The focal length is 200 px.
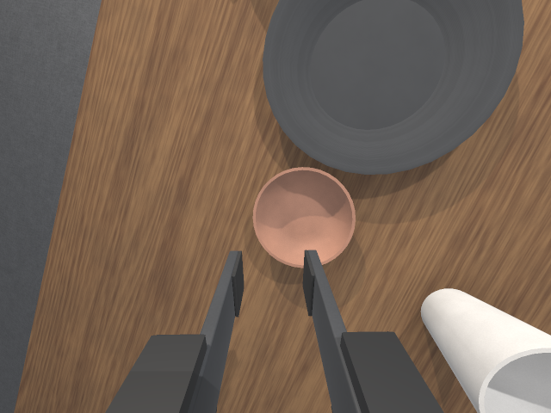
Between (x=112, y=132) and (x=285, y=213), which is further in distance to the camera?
(x=112, y=132)

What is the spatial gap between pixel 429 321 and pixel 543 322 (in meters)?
0.115

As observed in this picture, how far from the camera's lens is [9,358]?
4.170 ft

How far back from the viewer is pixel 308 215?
23.0 centimetres

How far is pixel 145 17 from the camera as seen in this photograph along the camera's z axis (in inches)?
9.73

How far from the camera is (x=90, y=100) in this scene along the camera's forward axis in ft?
0.888

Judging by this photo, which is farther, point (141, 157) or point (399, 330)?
point (141, 157)

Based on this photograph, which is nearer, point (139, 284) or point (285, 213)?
point (285, 213)

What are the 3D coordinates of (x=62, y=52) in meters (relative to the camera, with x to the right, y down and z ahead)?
(-1.050, -0.757, 1.007)

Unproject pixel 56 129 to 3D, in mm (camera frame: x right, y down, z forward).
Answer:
(-1130, -397, 1054)

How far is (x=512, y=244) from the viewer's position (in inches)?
7.95

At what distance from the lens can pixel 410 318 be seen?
0.225 meters

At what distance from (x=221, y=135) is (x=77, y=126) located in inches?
8.22

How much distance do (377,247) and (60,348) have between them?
493 mm

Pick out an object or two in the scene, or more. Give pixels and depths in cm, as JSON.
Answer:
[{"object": "cup", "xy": [488, 348], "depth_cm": 13.7}, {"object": "bowl", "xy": [304, 216], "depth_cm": 23.1}, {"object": "plate", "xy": [388, 77], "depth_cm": 20.4}]

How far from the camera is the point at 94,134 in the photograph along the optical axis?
0.901 ft

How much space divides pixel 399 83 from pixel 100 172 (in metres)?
0.377

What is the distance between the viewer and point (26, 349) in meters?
1.239
